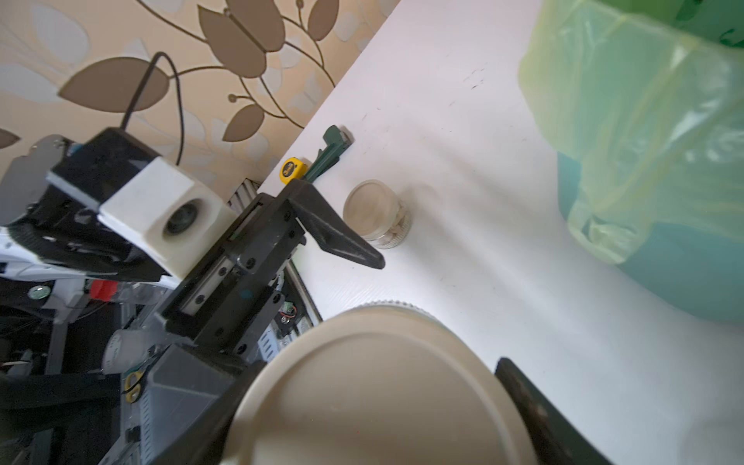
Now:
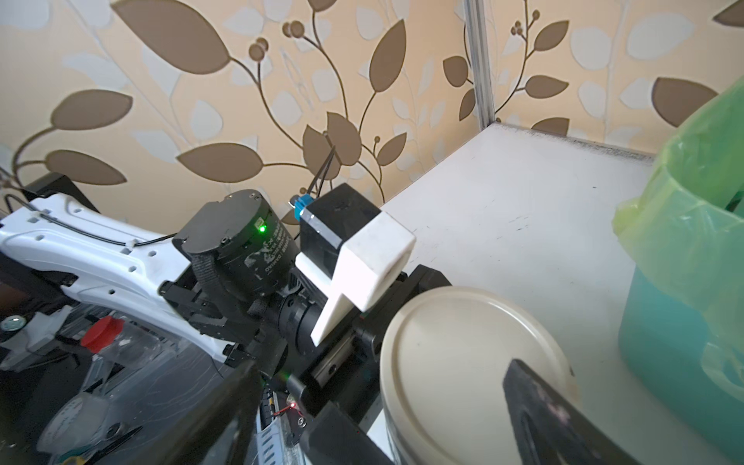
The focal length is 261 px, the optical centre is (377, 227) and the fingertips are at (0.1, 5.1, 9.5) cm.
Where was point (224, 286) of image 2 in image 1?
[71, 247]
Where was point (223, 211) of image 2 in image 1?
[28, 169]
